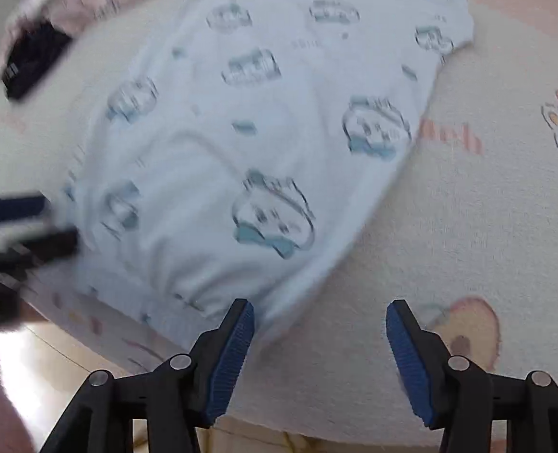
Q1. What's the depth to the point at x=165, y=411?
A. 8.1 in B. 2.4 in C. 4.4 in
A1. B. 2.4 in

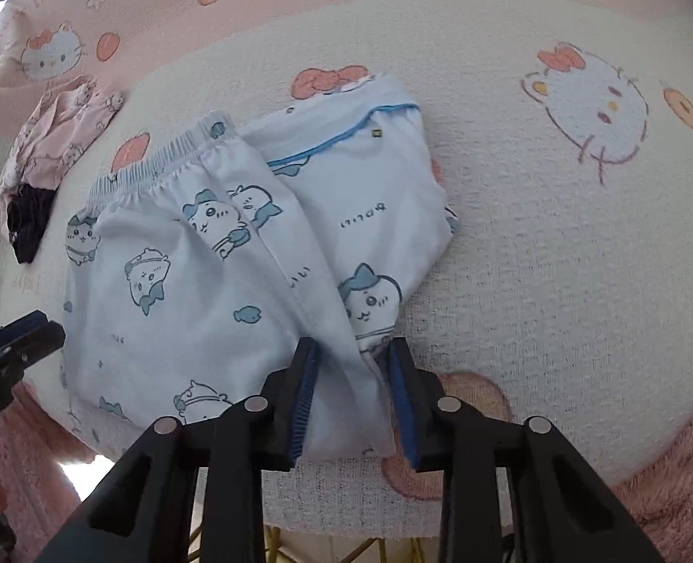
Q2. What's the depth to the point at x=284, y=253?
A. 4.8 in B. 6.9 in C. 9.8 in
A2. A. 4.8 in

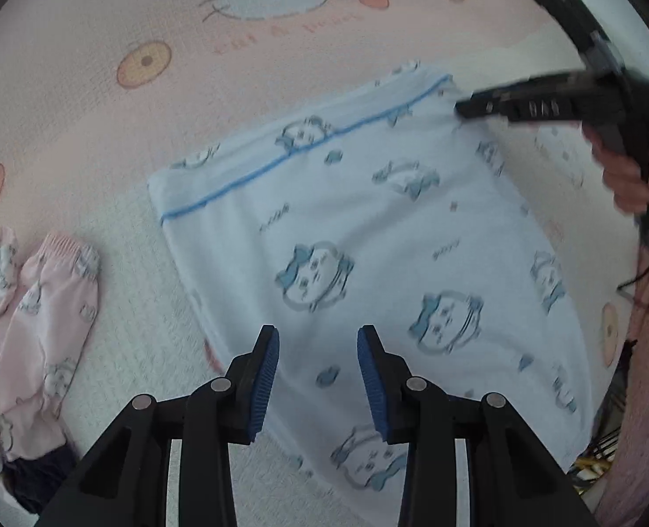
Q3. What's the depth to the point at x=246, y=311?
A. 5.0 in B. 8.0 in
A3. A. 5.0 in

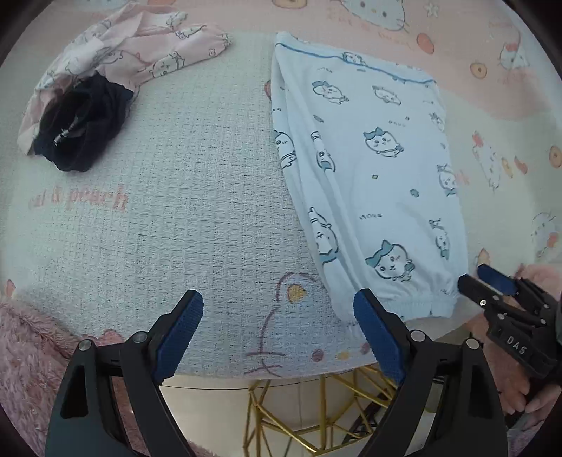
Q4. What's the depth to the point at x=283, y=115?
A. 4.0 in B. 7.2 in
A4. B. 7.2 in

